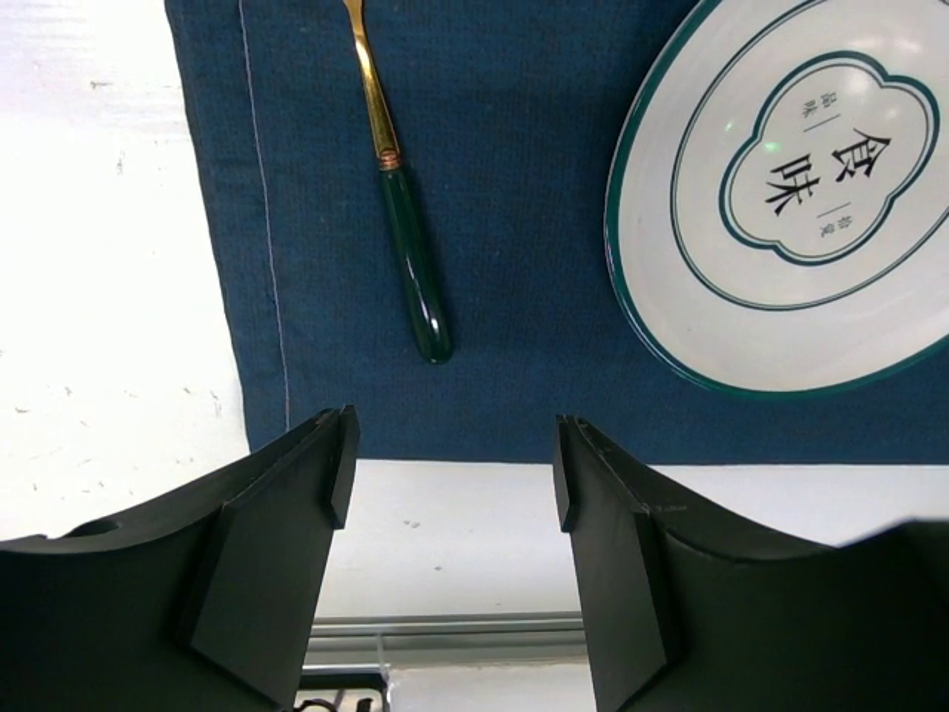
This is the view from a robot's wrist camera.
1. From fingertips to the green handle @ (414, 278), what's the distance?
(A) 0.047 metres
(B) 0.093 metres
B
